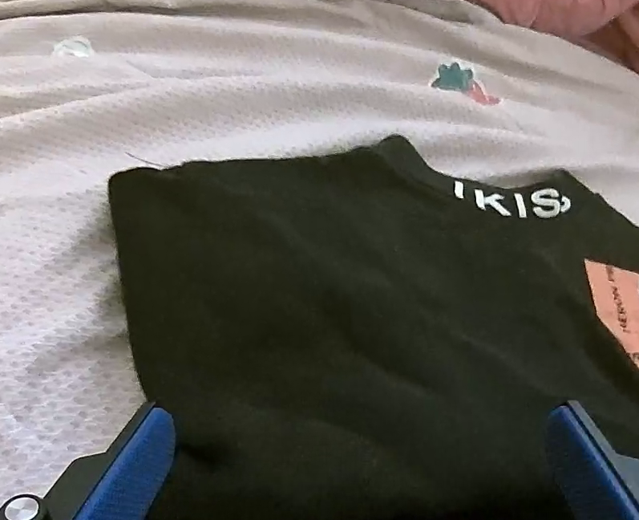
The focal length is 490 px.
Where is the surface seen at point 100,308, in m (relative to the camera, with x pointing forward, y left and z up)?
(0.180, 0.086, -0.018)

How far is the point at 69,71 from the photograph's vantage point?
11.48 inches

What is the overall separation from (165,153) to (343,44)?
0.652 ft

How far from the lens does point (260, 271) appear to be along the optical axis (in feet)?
0.600

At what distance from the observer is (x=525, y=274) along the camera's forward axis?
0.232 m

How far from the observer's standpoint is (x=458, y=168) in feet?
0.983

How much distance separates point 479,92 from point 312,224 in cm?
24.5

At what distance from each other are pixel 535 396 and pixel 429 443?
5.1 centimetres

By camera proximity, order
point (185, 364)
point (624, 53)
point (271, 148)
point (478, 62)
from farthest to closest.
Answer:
point (624, 53) > point (478, 62) > point (271, 148) > point (185, 364)

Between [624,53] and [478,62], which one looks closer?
[478,62]

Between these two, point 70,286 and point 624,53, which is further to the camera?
point 624,53

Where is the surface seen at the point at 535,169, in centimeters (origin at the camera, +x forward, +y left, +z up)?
(31.4, -14.8, 6.3)

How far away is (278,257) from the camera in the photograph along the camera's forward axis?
0.190 meters

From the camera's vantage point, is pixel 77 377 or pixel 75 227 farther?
pixel 75 227

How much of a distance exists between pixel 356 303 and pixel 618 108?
1.472 feet

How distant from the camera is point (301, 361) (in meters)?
0.154

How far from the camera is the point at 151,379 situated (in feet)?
0.480

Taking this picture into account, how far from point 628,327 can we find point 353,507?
180mm

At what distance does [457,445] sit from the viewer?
0.440 feet

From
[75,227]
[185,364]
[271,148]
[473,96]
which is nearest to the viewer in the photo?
[185,364]

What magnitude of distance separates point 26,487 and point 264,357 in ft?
0.301

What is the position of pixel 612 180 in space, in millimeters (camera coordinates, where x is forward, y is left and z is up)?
(336, -228, 65)

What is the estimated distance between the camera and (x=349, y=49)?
0.374 meters
